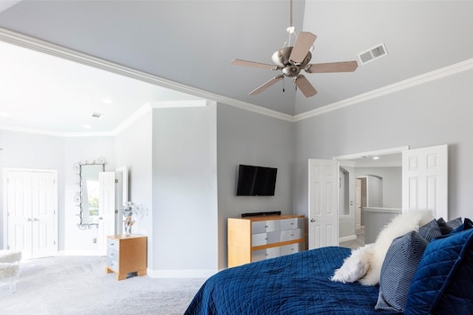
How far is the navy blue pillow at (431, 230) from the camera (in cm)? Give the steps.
Opposite edges: (419, 236), (439, 226)
True size ~ 13.8 cm
Size in the image = sqrt((439 - 419)**2 + (236 - 226)**2) = 22 px
Focal length ~ 270 px
Distance = focal length * true size / size in the image = 270 * 13.8 / 22 = 169.4 cm
